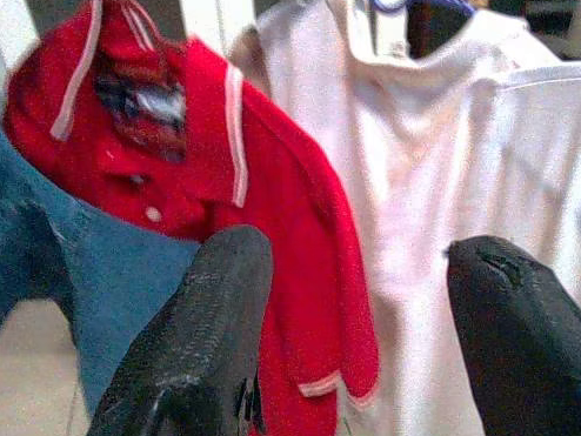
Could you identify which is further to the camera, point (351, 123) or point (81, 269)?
point (351, 123)

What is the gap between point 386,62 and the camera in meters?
0.398

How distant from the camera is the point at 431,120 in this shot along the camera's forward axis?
1.347 feet

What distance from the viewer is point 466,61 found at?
1.218 feet

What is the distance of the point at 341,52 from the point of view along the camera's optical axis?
1.373ft

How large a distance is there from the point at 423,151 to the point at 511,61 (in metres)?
0.105

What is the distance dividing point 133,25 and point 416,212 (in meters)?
0.290

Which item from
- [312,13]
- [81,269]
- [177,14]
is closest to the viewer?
[81,269]

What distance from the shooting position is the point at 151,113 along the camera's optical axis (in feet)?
1.234

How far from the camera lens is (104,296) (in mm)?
317

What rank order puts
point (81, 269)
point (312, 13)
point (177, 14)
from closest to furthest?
point (81, 269), point (312, 13), point (177, 14)

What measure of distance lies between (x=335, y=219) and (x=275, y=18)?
0.229m

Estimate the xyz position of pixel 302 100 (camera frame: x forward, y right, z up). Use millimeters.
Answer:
(469, 13, 115)

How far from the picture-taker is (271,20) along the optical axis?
17.94 inches

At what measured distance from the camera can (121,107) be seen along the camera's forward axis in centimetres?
38.6

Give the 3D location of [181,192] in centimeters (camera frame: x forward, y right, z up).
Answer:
(37.6, -8.4, 2.0)

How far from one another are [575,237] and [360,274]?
174 mm

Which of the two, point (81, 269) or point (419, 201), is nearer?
point (81, 269)

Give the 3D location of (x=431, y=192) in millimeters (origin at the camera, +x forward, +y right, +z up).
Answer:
(436, 131, 24)

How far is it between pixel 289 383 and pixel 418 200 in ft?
0.692

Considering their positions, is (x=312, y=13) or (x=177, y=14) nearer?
(x=312, y=13)

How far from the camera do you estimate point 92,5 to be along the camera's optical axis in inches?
13.88

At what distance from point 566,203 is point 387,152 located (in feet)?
0.524
